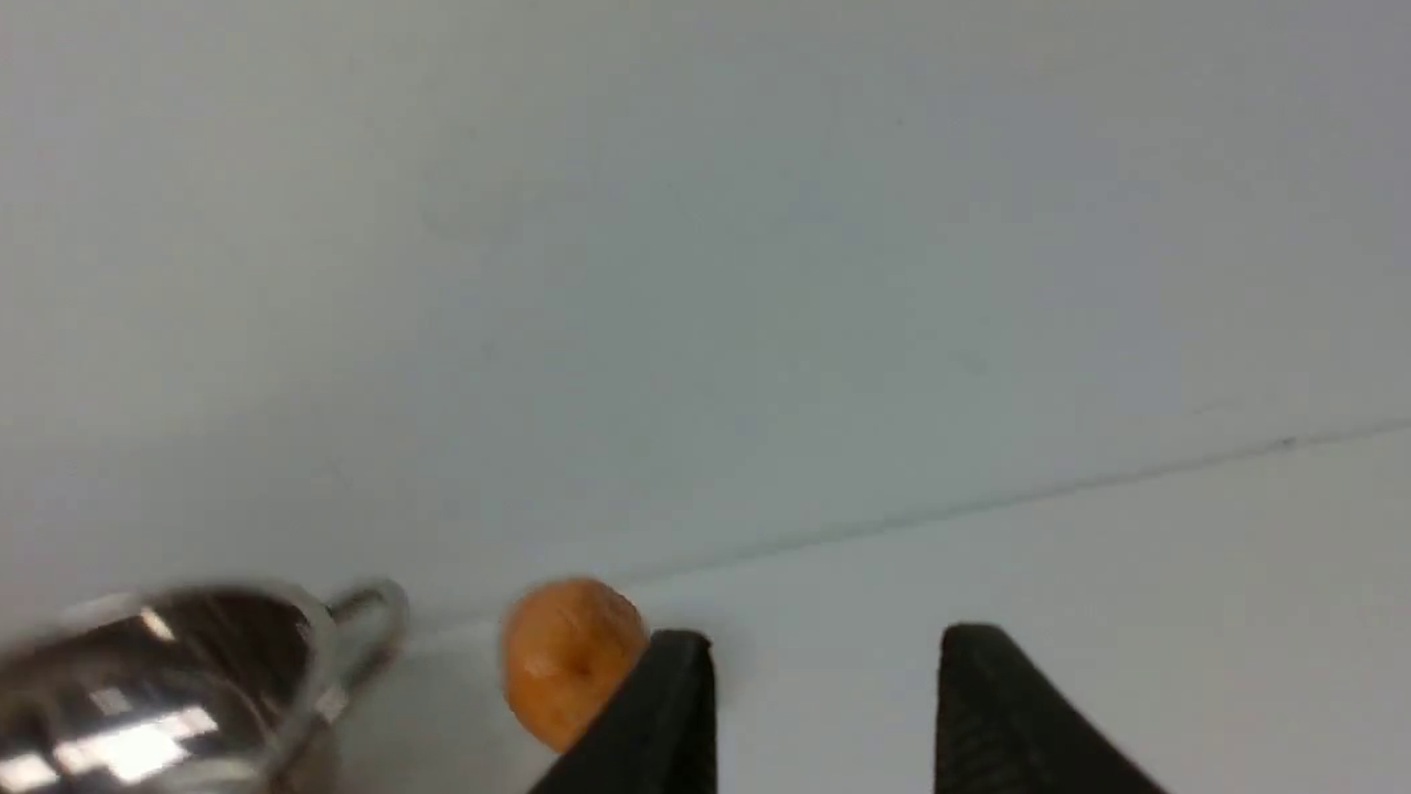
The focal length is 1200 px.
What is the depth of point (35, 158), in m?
0.543
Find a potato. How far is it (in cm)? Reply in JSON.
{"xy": [568, 659], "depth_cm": 47.0}
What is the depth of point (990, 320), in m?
0.564
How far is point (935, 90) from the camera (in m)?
0.519
